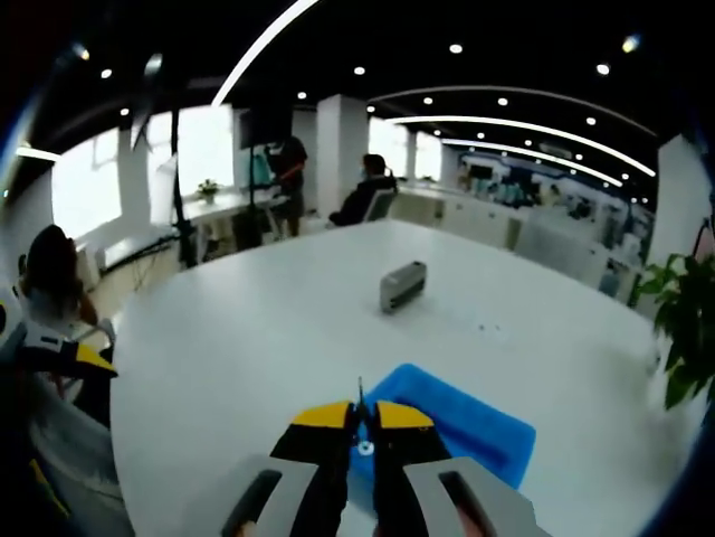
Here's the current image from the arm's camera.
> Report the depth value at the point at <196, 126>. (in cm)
About 242.9 centimeters.
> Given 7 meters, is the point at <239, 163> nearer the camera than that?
Yes.
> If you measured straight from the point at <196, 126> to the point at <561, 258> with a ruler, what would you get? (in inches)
About 184.7 inches.
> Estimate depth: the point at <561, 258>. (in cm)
About 100.5 centimeters.
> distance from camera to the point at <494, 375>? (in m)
About 0.285 meters.
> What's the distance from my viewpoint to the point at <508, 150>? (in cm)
About 389.7 centimeters.
